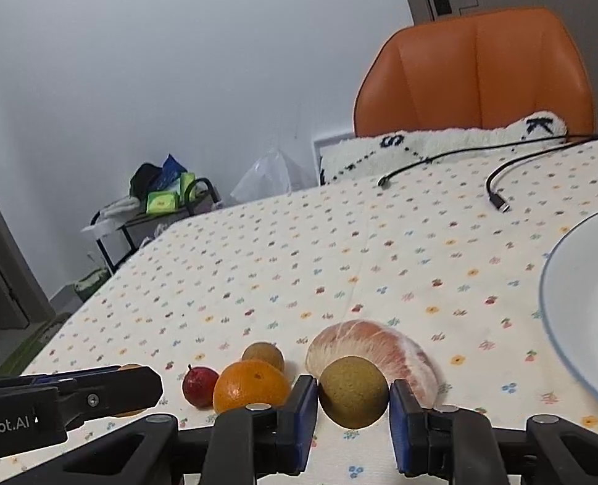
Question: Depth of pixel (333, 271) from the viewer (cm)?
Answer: Its depth is about 36 cm.

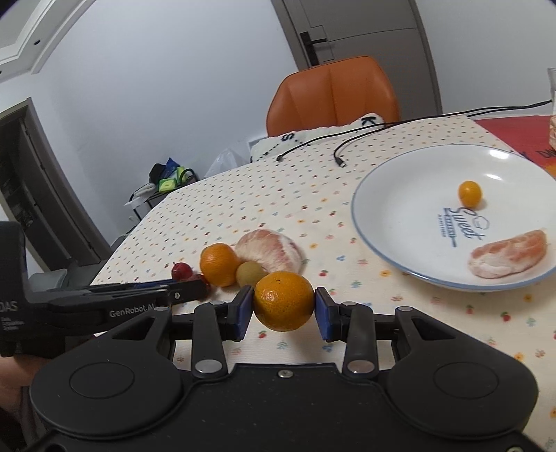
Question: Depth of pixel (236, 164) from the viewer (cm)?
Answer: Its depth is about 163 cm.

